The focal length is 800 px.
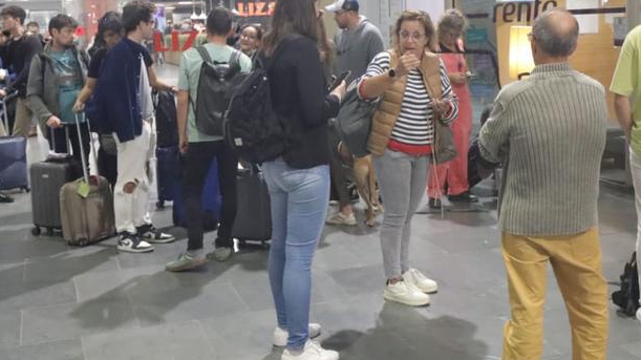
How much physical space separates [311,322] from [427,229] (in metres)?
2.10

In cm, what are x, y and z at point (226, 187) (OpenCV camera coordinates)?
(-62, 4, 527)

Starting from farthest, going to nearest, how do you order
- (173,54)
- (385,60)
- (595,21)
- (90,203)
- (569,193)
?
(173,54)
(595,21)
(90,203)
(385,60)
(569,193)

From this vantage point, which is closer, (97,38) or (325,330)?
(325,330)

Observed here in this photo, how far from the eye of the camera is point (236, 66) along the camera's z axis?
510cm

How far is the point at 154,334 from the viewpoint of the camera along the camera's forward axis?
433cm

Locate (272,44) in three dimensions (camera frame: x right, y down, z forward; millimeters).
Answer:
(-216, -608, 3575)

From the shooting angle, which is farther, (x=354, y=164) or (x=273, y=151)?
(x=354, y=164)

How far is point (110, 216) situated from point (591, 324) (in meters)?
4.12

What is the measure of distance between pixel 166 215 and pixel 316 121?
390 cm

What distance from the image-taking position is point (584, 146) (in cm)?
294

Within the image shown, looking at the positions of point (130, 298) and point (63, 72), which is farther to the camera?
point (63, 72)

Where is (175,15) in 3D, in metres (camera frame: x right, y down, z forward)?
(-3.41, -3.88, 18.74)

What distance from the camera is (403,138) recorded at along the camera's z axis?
4289mm

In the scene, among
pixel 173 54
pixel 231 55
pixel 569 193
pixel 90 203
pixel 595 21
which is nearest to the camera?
pixel 569 193

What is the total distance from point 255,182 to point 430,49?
163cm

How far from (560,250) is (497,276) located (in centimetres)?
211

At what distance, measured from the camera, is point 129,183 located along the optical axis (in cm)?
579

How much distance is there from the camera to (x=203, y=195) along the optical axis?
5536 mm

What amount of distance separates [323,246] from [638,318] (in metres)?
2.33

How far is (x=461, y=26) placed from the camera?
20.6ft

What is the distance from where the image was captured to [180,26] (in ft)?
52.6

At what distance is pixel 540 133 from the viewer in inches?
115
